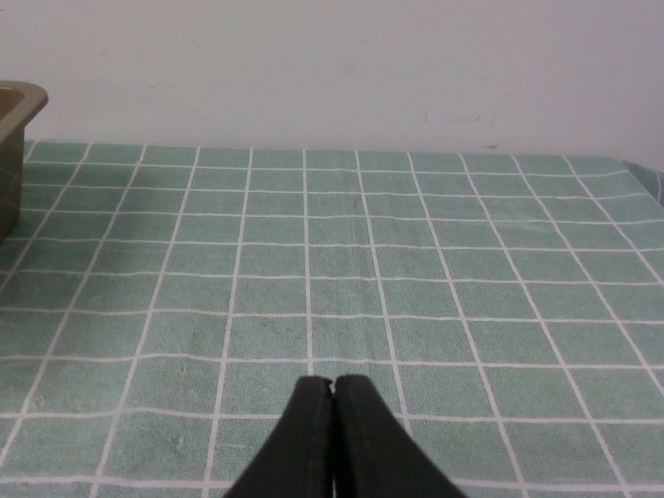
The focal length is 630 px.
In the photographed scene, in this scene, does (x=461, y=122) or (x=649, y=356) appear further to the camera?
(x=461, y=122)

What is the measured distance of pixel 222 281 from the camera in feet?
1.35

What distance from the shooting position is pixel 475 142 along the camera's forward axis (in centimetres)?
59.7

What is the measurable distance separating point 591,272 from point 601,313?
0.147ft

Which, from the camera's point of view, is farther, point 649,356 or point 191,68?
point 191,68

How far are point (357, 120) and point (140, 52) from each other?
0.658 ft

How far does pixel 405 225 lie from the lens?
0.48 metres

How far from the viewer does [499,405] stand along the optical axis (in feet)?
1.07

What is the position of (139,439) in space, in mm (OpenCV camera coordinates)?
(-93, 92, 298)

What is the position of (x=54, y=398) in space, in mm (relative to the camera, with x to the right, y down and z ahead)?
(-143, 77, 318)

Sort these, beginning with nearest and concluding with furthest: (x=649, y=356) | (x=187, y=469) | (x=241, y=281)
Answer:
(x=187, y=469), (x=649, y=356), (x=241, y=281)

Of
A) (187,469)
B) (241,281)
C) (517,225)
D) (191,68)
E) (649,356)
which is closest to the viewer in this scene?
(187,469)

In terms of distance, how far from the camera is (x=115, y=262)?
421 mm

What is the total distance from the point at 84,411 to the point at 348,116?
0.36 metres

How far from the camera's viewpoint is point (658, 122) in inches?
23.15

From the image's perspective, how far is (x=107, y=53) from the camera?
1.791 ft

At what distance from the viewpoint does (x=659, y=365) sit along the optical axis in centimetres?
35.8

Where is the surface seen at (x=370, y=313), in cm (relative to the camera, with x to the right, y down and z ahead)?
(2.4, 4.0, 38.8)

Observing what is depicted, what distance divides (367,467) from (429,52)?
1.684 ft

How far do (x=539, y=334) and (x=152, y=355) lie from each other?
0.23 m

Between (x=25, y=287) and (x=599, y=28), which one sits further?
(x=599, y=28)

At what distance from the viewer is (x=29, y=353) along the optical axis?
345 mm
